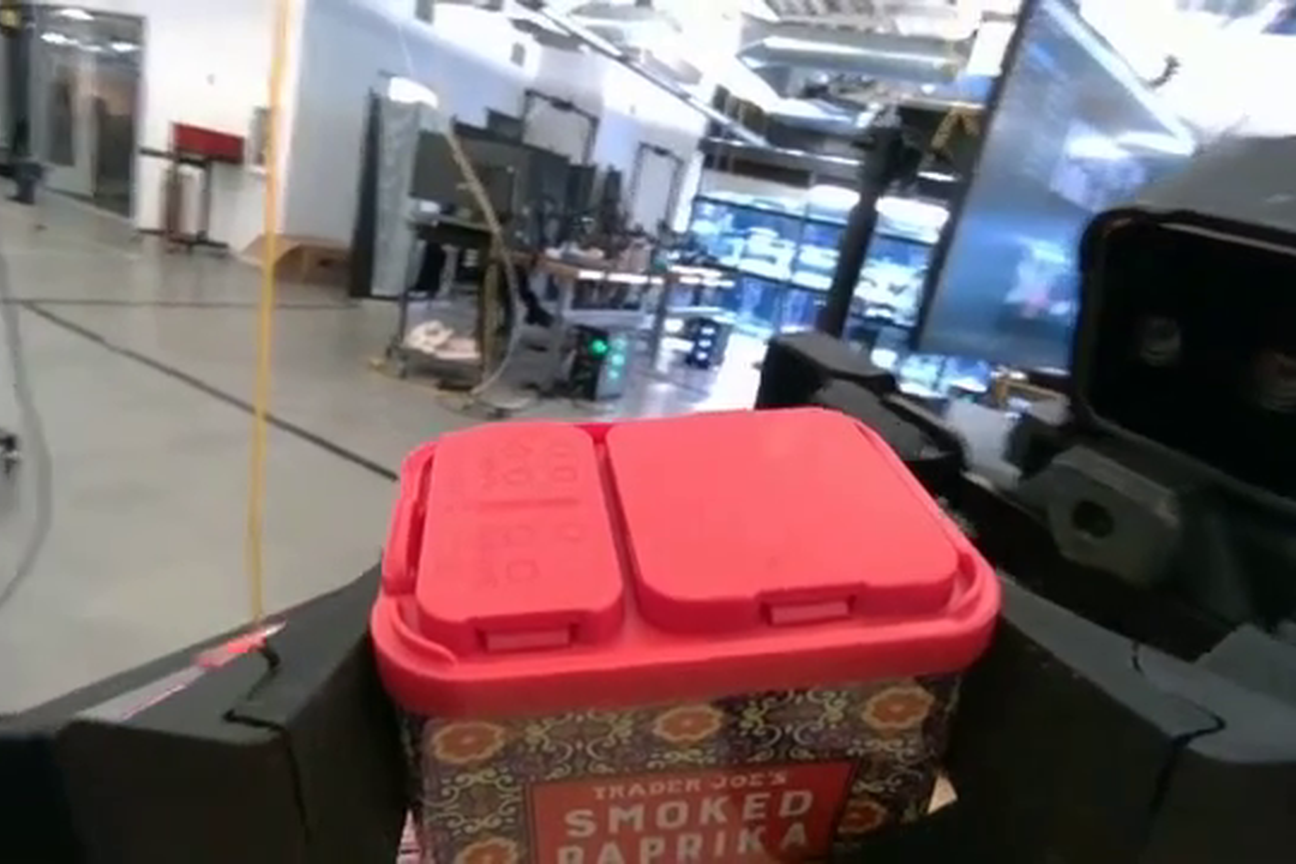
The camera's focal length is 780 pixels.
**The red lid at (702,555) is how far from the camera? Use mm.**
It's about 82 millimeters away.

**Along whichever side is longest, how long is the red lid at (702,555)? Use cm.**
Somewhere around 6.3 centimeters.

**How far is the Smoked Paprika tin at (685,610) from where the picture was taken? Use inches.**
It's 3.1 inches away.

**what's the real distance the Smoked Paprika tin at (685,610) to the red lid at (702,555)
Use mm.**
Best guess: 7 millimeters.

